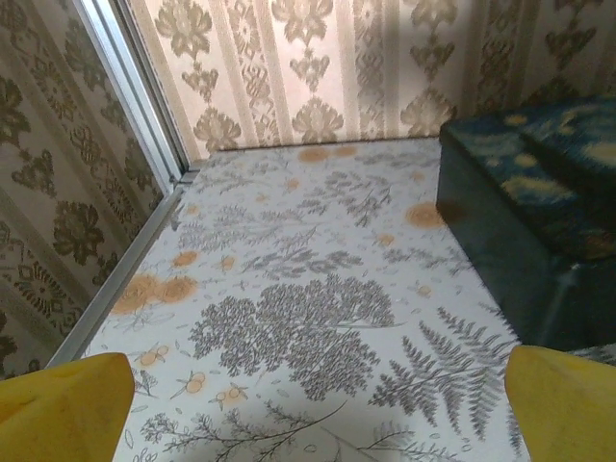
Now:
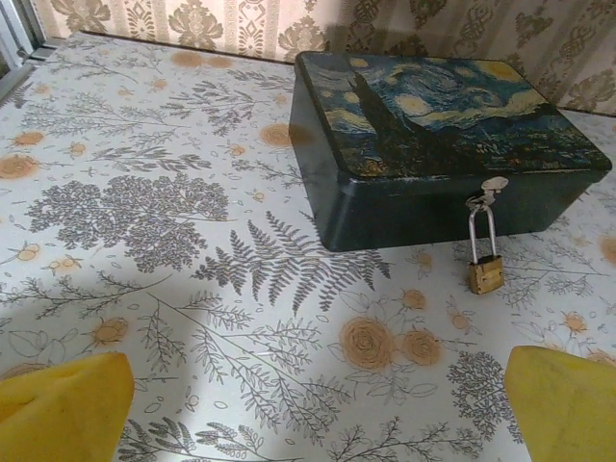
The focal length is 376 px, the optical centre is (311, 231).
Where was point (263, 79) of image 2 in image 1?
[392, 159]
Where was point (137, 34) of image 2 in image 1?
[264, 142]
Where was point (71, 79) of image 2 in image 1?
[214, 195]
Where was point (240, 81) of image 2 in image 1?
[369, 165]
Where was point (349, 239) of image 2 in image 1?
[565, 336]
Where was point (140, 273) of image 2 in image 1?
[310, 402]
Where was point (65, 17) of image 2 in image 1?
[205, 142]
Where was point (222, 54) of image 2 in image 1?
[345, 143]
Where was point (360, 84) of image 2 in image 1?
[531, 143]
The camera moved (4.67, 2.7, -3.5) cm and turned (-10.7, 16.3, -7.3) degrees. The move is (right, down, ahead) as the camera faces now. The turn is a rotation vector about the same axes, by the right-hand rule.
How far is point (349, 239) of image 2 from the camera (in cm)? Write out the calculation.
Match in image 1: (565, 336)
Lens distortion: small
Without the rotation = (565, 336) rotated by (10.7, -16.3, 7.3) degrees = (417, 275)
Disparity in x = 417 - 349 = 68 px
Pixels from centre = 417 - 311 = 106 px
Depth = (focal length · move right - pixels from centre · move ahead) / disparity = (376 · 4.67 - 106 · (-3.5)) / 68 = (1755.92 - (-371)) / 68 = 2126.92 / 68 = 31.3 cm
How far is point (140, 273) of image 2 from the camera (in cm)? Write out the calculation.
Match in image 1: (310, 402)
Lens distortion: small
Without the rotation = (310, 402) rotated by (10.7, -16.3, 7.3) degrees = (186, 321)
Disparity in y = 321 - 273 = 48 px
Pixels from centre = 321 - 231 = 90 px
Depth = (focal length · move down - pixels from centre · move ahead) / disparity = (376 · 2.7 - 90 · (-3.5)) / 48 = (1015.2 - (-315)) / 48 = 1330.2 / 48 = 27.7 cm
